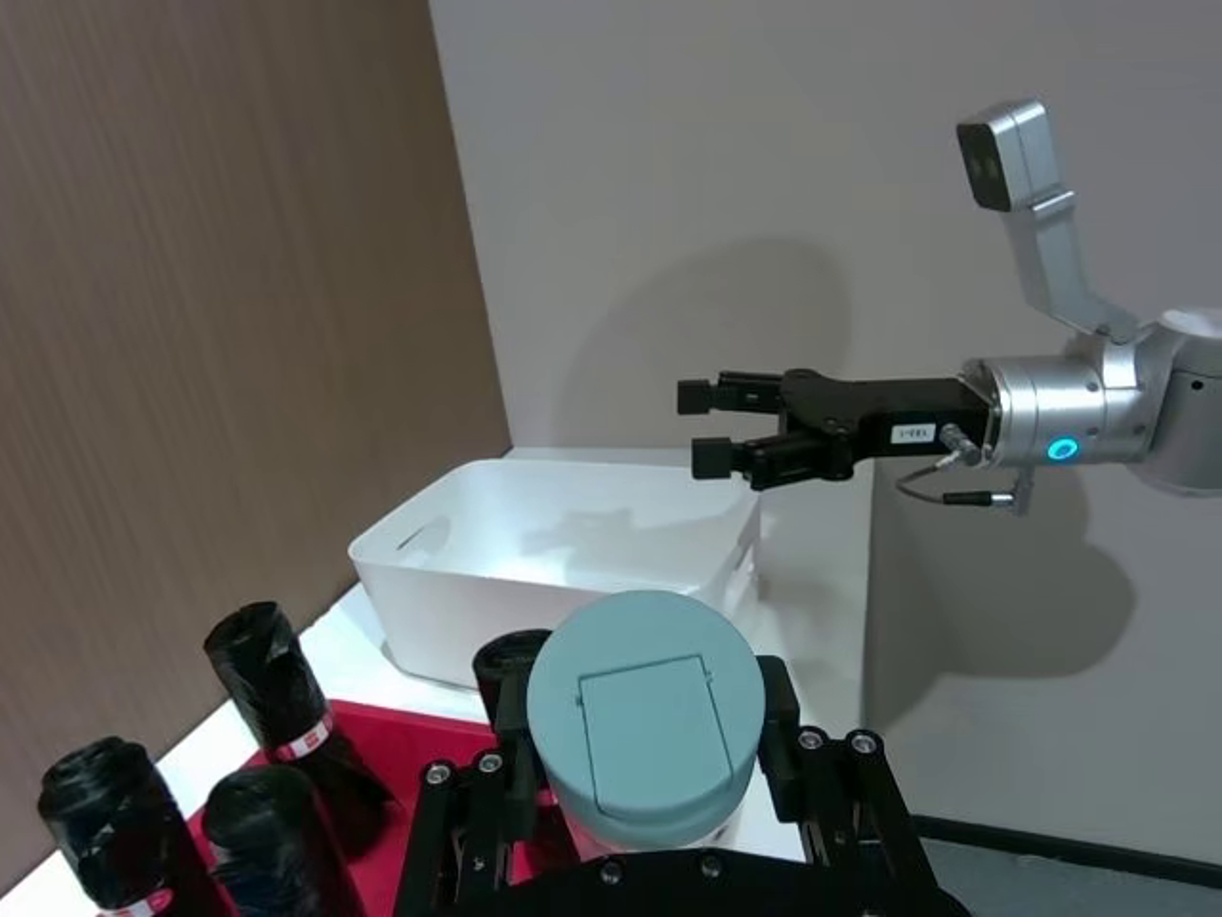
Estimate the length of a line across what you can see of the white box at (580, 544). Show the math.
True span ≈ 32.7 cm
Edge pixels: (372, 601), (757, 496)
Span in pixels = √((757 - 372)² + (601 - 496)²) = 399 px
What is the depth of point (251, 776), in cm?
29.0
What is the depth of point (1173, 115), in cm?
70.9
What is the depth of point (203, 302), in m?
0.591
